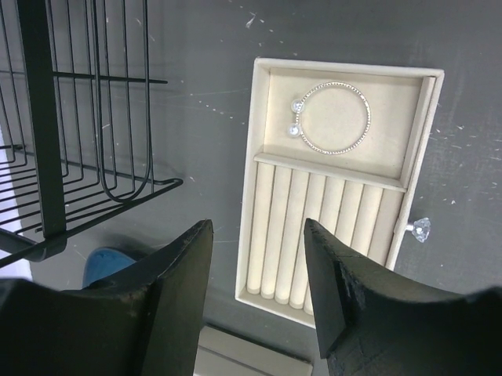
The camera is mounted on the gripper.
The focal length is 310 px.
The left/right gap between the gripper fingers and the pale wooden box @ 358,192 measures 8.1 centimeters to the right.
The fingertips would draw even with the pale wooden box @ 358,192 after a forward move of 7.6 centimeters.
